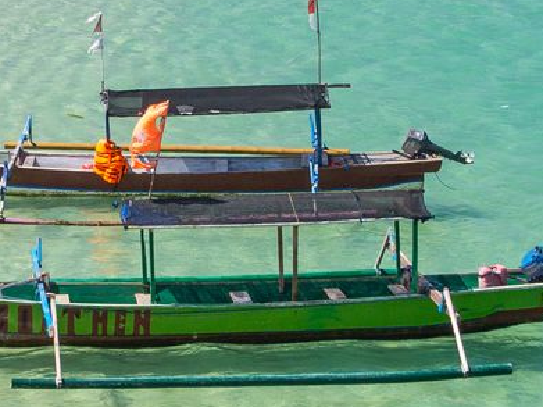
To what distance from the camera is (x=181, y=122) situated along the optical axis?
29136mm

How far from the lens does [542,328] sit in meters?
20.6

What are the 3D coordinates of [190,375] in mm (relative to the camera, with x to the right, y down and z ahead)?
(-1000, 2105, 18920)

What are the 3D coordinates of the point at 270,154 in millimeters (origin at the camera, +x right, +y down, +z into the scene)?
(-34, -786, 24536)

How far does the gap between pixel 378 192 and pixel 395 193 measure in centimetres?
24

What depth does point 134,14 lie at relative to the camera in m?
35.6

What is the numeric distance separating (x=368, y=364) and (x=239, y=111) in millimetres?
5487

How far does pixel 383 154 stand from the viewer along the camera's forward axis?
24615 mm

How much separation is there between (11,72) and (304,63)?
608 cm

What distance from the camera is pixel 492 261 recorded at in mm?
22602

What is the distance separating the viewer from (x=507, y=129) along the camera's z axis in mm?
28085

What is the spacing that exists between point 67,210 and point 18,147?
4.18 ft

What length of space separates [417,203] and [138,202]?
3.57 m

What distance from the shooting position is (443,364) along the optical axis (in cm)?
1945

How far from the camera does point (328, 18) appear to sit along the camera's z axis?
36049mm

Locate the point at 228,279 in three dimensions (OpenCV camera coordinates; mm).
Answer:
(-569, 983, 19942)

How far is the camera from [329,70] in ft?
105

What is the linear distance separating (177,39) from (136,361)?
50.2 feet
